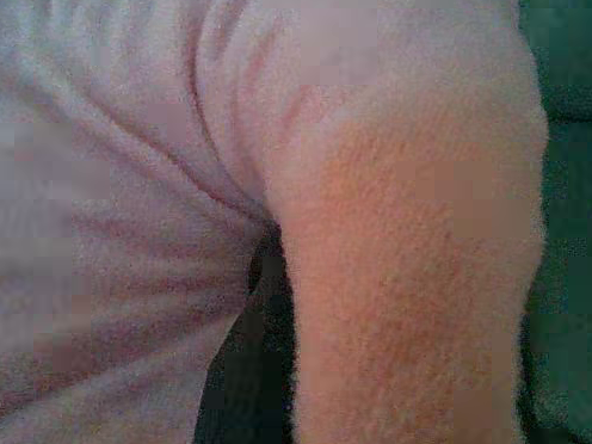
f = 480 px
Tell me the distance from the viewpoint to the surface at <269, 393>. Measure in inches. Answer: 2.4 inches
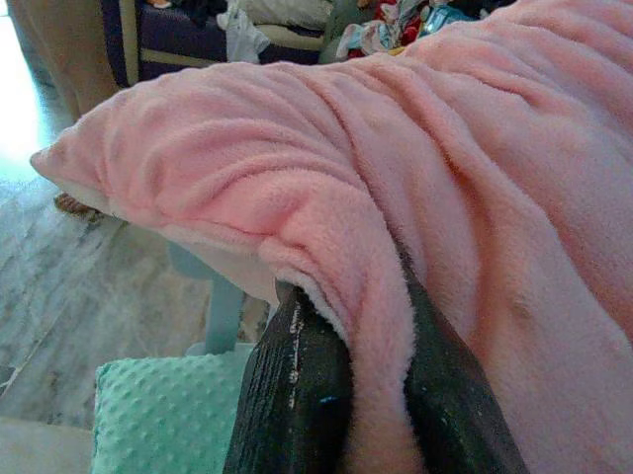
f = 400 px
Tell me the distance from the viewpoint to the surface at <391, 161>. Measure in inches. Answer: 4.3 inches
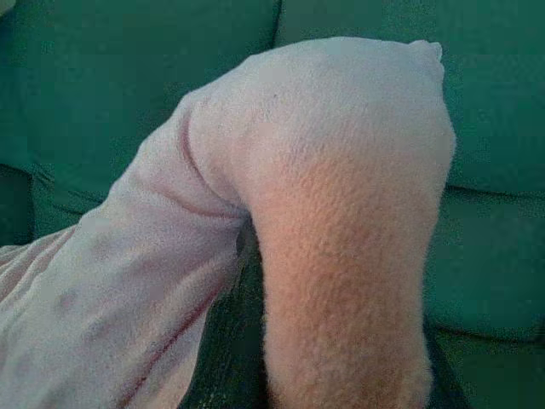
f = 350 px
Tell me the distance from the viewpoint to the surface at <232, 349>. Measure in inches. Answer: 2.3 inches
